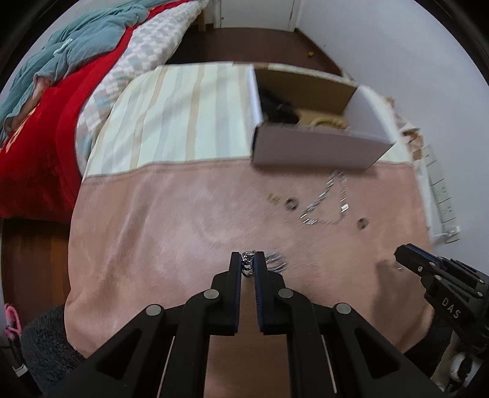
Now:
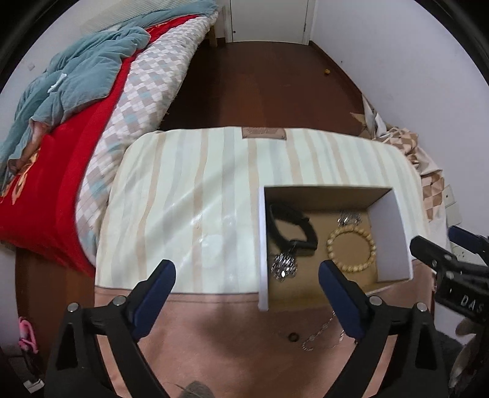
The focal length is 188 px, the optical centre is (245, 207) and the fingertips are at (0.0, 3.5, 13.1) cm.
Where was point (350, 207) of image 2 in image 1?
[326, 108]
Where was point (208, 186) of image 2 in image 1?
[205, 88]
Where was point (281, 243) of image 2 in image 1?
[269, 112]
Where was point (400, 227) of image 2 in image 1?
[373, 110]
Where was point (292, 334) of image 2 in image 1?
[290, 200]
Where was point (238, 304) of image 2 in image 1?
[230, 167]
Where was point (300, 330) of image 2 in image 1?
[298, 197]
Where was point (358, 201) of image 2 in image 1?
[334, 103]
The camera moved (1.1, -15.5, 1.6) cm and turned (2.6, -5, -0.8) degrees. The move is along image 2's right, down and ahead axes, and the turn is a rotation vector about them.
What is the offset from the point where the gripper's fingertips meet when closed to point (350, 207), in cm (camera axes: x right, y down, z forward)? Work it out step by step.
Same point in image 1: (326, 108)
Lens distortion: too large to triangulate
Estimated depth ≈ 23.7 cm
Right of the camera ≈ 14.8 cm
Down from the camera ≈ -0.1 cm
From the fingertips = (right, down, depth) − fingertips = (14.8, -0.1, 23.7) − (0.0, 3.5, 13.1) = (14.8, -3.6, 10.6) cm
Between the fingers? no
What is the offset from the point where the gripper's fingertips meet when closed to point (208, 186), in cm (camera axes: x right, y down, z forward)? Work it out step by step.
Same point in image 1: (205, 88)
Lens distortion: too large to triangulate
Estimated depth ≈ 26.1 cm
Right of the camera ≈ -5.3 cm
Down from the camera ≈ -3.0 cm
From the fingertips = (right, down, depth) − fingertips = (-5.3, -3.0, 26.1) − (0.0, 3.5, 13.1) = (-5.3, -6.5, 13.0) cm
Between the fingers? no
